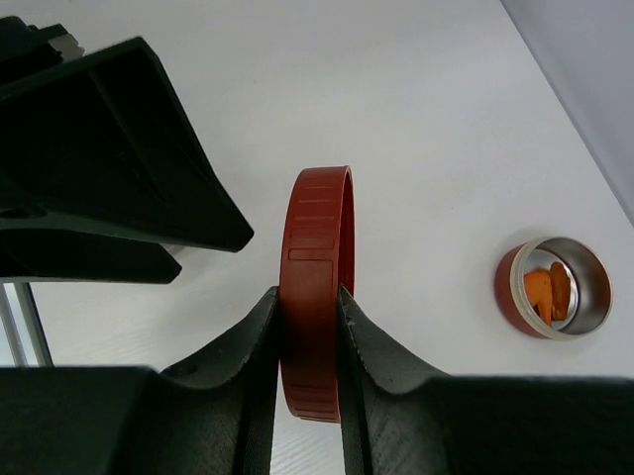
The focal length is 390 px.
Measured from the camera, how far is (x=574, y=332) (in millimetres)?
424

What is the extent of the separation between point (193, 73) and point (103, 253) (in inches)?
14.41

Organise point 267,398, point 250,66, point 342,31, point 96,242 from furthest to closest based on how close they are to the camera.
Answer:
1. point 342,31
2. point 250,66
3. point 96,242
4. point 267,398

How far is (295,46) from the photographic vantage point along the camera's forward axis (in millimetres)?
503

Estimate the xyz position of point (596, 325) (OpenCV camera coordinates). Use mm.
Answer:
(305, 92, 417)

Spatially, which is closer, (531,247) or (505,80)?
(531,247)

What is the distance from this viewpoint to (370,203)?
465 mm

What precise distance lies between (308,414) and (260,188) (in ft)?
1.118

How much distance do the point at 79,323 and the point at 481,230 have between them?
18.22 inches

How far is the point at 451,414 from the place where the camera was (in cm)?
3.6

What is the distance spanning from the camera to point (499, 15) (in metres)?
0.570

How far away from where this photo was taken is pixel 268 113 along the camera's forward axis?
474mm

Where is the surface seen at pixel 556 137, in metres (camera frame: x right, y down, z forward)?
(0.331, -0.144, 0.531)

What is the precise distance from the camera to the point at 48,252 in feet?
0.530

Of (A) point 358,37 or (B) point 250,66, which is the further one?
(A) point 358,37

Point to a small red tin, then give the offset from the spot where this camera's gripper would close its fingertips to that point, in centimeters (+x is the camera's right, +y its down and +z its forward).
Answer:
[507, 297], offset (21.9, 4.4, 28.5)

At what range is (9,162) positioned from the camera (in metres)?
0.100

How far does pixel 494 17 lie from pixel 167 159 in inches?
24.17

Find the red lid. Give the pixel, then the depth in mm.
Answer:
[317, 229], 135 mm
